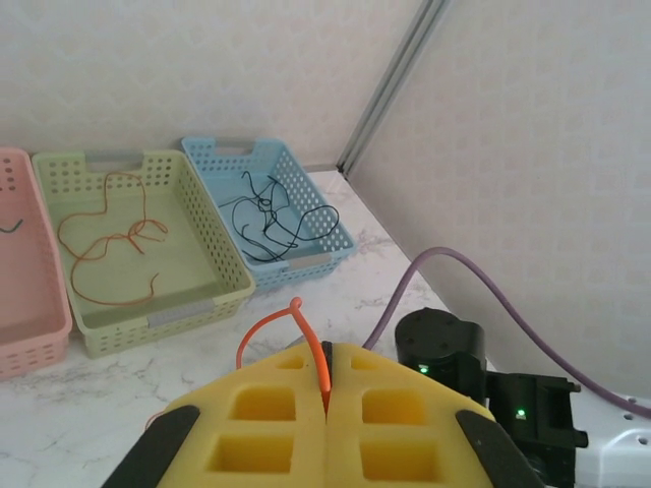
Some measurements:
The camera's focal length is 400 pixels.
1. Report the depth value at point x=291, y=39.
65 cm
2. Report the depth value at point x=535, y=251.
71 cm
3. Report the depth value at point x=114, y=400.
45 cm
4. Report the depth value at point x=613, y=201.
60 cm
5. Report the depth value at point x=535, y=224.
70 cm
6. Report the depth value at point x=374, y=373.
8 cm
